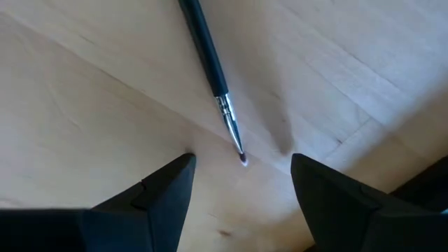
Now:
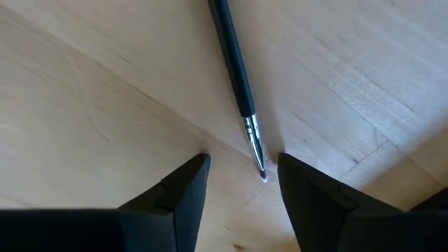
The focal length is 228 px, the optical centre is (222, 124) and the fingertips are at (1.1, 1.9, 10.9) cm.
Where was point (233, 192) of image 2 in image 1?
[215, 177]
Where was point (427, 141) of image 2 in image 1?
[411, 117]
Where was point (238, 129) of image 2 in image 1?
[215, 112]
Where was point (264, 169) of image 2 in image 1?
[243, 151]
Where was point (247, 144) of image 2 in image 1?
[225, 127]
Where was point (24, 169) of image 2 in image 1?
out of view
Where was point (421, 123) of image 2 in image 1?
[405, 99]
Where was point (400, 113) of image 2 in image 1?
[383, 88]
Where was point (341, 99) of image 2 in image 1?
[320, 74]
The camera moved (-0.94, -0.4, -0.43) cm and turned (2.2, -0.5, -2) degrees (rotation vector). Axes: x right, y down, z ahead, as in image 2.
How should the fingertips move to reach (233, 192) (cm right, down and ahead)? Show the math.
Same point in image 1: (215, 177)
Lens distortion: small
With the camera's turn undone = (215, 177) rotated by (-2.2, 0.5, 2) degrees = (215, 186)
Parallax in x = 215 - 233 = -18 px
Pixels from centre = 215 - 222 = -7 px
Depth = (focal length * move right - pixels from centre * move ahead) / parallax = (228 * (-0.94) - (-7) * (-0.43)) / (-18) = (-214.32 - 3.01) / (-18) = -217.33 / (-18) = 12.1 cm
Right of the camera = (x - centre x) * depth / focal length = (233 - 222) * 12.1 / 228 = 0.6 cm
Down from the camera = (y - centre y) * depth / focal length = (192 - 124) * 12.1 / 228 = 3.6 cm
From the fingertips = (right, down, depth) - fingertips = (0.6, 3.6, 12.1) - (1.1, 1.9, 10.9) = (-0.5, 1.7, 1.2) cm
If I closed now, would that point be between the fingertips? no
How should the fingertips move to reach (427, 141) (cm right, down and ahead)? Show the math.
Same point in image 1: (411, 117)
Lens distortion: small
With the camera's turn undone = (411, 117) rotated by (-2.2, 0.5, 2) degrees = (414, 132)
Parallax in x = 414 - 427 = -13 px
Pixels from centre = 414 - 222 = 192 px
Depth = (focal length * move right - pixels from centre * move ahead) / parallax = (228 * (-0.94) - 192 * (-0.43)) / (-13) = (-214.32 - (-82.56)) / (-13) = -131.76 / (-13) = 10.1 cm
Right of the camera = (x - centre x) * depth / focal length = (427 - 222) * 10.1 / 228 = 9.1 cm
Down from the camera = (y - centre y) * depth / focal length = (141 - 124) * 10.1 / 228 = 0.8 cm
From the fingertips = (right, down, depth) - fingertips = (9.1, 0.8, 10.1) - (1.1, 1.9, 10.9) = (8.0, -1.1, -0.8) cm
If I closed now, would that point be between the fingertips? no
